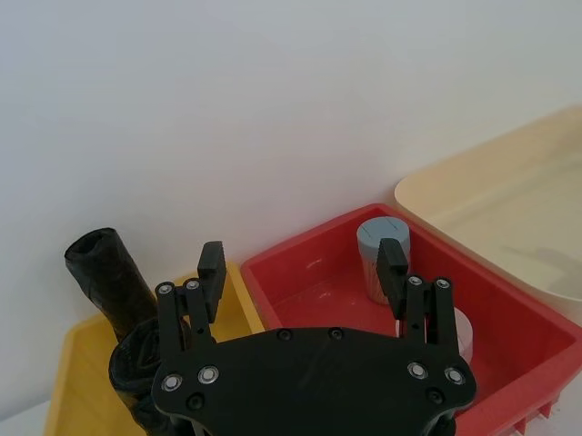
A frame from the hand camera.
In terms of distance from the camera, does point (185, 406) exceed point (145, 274)?
No

Camera distance of point (548, 112)?
19.1 inches

the depth at point (548, 133)?
19.3 inches

Which of these is closer to the viewer: point (171, 29) or point (105, 394)?
Point (171, 29)

the depth at point (355, 99)?
14.7 inches

Distance of point (185, 406) relative to point (105, 394)?
13.0 inches

Find the distance between point (548, 112) and point (171, 29).
19.4 inches

